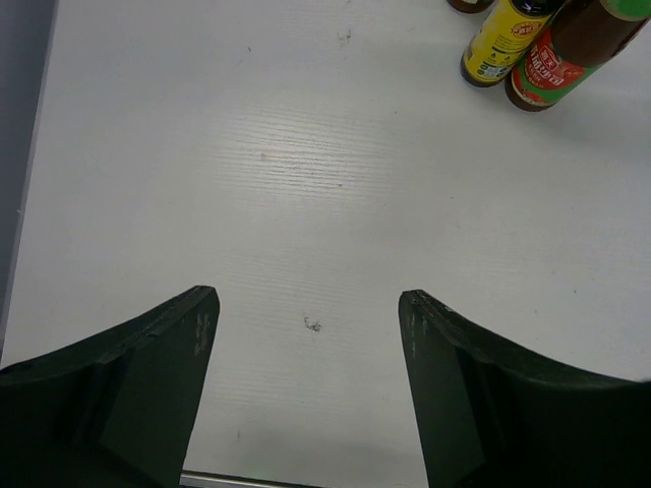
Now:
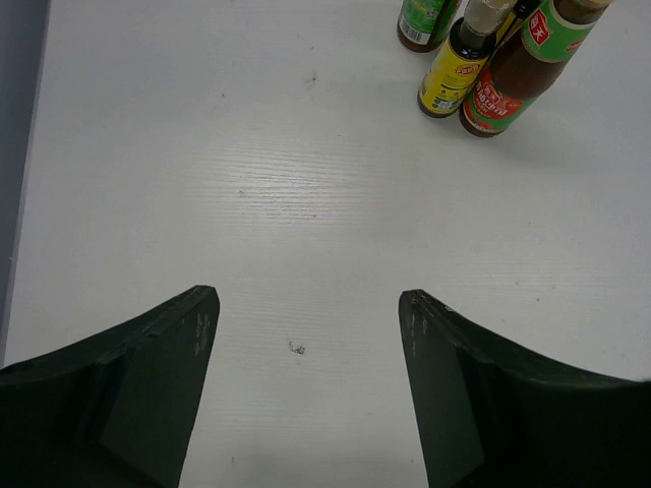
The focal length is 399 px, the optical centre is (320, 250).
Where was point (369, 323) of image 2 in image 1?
[391, 304]
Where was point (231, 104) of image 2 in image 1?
[257, 59]
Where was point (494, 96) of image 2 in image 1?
[552, 61]
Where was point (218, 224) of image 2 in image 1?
[236, 188]
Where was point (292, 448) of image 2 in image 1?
[301, 428]
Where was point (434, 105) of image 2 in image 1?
[480, 71]
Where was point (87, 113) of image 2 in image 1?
[104, 60]
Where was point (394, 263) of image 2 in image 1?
[422, 242]
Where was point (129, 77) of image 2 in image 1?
[149, 24]
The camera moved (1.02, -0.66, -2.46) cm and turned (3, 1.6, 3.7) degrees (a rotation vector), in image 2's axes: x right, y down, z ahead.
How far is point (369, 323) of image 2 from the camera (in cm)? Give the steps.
In image 1: (391, 304)
Lens distortion: small
With the camera's turn undone = (391, 304) rotated by (-3, -1.6, -3.7) degrees = (384, 321)
Disparity in x = 384 − 369 = 15 px
Pixels from centre = 384 − 320 = 64 px
Depth = (focal length × move right − pixels from centre × move ahead) ÷ disparity = (399 × 1.02 − 64 × (-2.46)) ÷ 15 = (406.98 − (-157.44)) ÷ 15 = 564.42 ÷ 15 = 37.6 cm
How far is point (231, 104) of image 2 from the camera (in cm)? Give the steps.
In image 1: (257, 59)
Lens distortion: small
With the camera's turn undone = (257, 59) rotated by (-3, -1.6, -3.7) degrees = (236, 88)
Disparity in y = 88 − 104 = -16 px
Pixels from centre = 88 − 250 = -162 px
Depth = (focal length × move down − pixels from centre × move ahead) ÷ disparity = (399 × (-0.66) − (-162) × (-2.46)) ÷ (-16) = (-263.34 − 398.52) ÷ (-16) = -661.86 ÷ (-16) = 41.4 cm
